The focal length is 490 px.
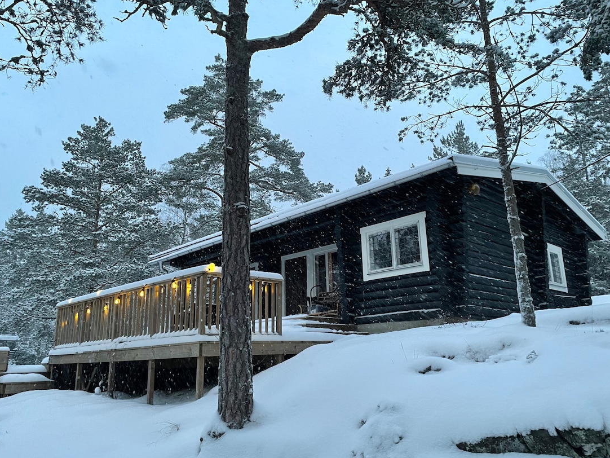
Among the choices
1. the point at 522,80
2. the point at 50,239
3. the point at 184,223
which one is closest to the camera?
the point at 522,80

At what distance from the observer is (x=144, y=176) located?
21786mm

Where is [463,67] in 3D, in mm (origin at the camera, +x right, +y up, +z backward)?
(2584, 2640, -8029)

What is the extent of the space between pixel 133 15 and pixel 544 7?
6.15 m

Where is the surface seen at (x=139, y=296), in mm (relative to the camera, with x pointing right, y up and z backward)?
(-2856, -1172, -8498)

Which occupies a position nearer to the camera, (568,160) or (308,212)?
(308,212)

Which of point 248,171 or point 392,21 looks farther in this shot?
point 392,21

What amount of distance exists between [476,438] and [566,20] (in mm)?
6496

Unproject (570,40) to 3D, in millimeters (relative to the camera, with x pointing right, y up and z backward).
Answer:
(3642, 2576, -6730)

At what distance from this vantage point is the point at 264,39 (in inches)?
240

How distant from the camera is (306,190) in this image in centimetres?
2406

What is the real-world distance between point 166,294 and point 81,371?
3770mm

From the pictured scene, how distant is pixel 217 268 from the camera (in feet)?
23.9

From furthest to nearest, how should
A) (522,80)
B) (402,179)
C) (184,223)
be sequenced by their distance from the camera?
(184,223) > (402,179) > (522,80)

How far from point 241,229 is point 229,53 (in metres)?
2.14

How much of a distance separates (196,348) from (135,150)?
18228 mm

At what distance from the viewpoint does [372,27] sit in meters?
7.62

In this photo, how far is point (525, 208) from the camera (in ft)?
40.9

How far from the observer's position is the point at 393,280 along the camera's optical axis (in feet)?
34.0

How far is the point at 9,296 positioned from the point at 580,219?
2162 cm

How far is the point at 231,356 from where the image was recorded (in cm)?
508

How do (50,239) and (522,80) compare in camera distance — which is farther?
(50,239)

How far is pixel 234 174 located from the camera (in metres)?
5.52
